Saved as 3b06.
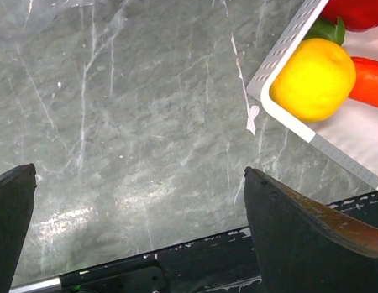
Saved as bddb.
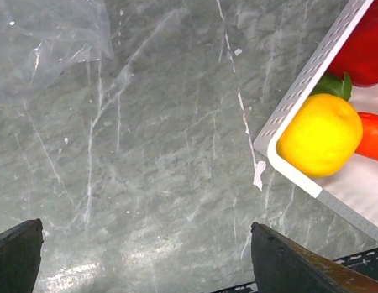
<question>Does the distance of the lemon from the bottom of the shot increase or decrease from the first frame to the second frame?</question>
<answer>Decrease.</answer>
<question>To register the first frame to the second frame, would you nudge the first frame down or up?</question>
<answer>Down.</answer>
